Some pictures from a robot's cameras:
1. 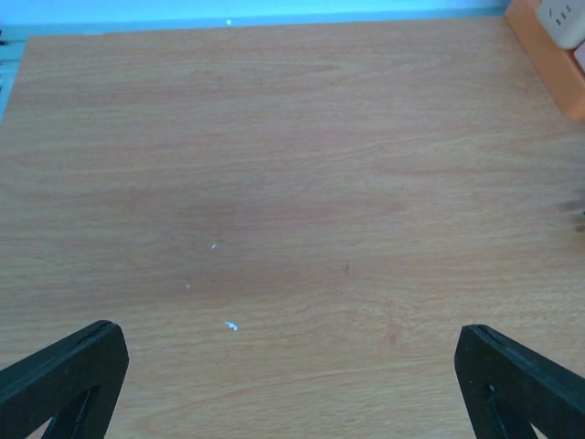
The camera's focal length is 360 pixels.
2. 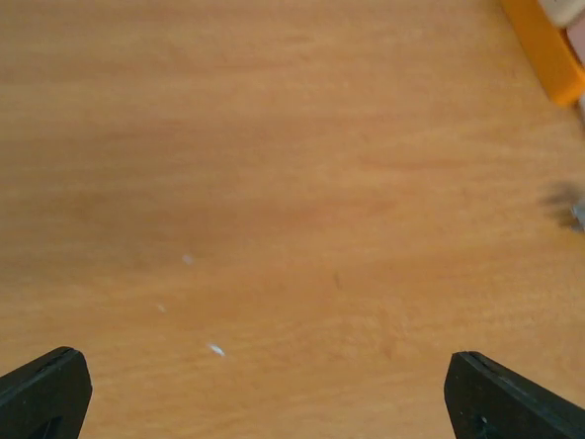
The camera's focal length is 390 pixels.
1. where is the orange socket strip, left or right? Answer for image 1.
Right
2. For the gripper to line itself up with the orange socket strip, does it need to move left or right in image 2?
Right
